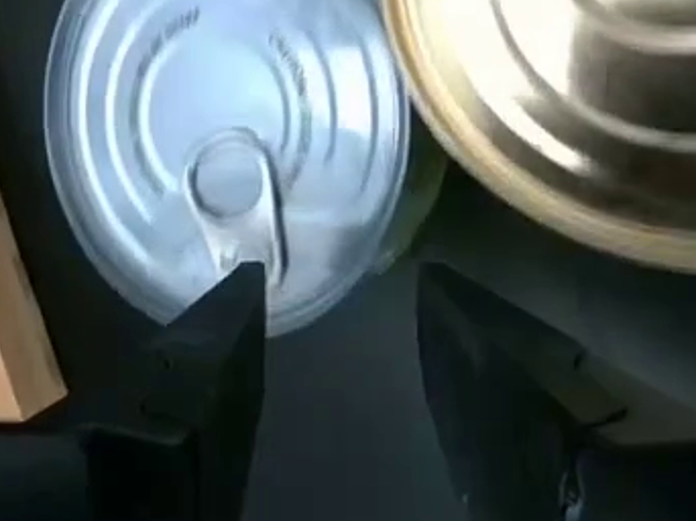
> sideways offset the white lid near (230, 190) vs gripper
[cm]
Around 2.1 cm to the left.
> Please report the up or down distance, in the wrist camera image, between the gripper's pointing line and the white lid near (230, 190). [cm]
Jog 0.9 cm up.
